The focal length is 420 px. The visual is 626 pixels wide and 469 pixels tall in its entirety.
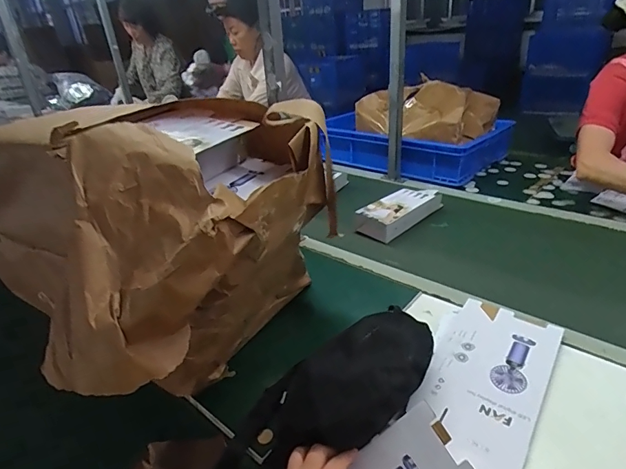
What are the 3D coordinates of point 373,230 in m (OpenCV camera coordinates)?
(0.138, -0.009, 0.946)

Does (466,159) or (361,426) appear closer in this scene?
(361,426)

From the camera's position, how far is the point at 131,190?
18.99 inches

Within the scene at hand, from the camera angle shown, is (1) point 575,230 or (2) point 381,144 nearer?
(1) point 575,230

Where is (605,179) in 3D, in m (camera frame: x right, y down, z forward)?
(0.624, -0.117, 0.886)

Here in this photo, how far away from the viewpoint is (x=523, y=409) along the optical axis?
0.521 metres

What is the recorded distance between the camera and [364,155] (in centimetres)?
129.0

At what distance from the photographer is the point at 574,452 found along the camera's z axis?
475mm

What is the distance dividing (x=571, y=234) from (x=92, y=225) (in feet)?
3.062

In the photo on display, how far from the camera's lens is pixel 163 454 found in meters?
1.213

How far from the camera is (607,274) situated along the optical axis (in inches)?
33.30

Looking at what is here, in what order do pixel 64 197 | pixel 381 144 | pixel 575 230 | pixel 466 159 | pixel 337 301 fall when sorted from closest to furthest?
1. pixel 64 197
2. pixel 337 301
3. pixel 575 230
4. pixel 466 159
5. pixel 381 144

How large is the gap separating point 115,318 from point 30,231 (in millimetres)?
363

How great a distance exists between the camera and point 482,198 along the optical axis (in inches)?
42.16

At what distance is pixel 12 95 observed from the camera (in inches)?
83.17

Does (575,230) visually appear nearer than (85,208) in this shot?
No

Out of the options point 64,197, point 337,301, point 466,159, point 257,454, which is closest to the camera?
point 257,454

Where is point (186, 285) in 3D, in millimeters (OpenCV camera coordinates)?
(-136, 55, 448)

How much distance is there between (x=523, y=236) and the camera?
96.6 centimetres

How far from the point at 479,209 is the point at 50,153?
899 mm

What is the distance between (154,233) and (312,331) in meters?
0.364

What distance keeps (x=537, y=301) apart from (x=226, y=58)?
182.8 cm

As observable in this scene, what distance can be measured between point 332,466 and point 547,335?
384mm
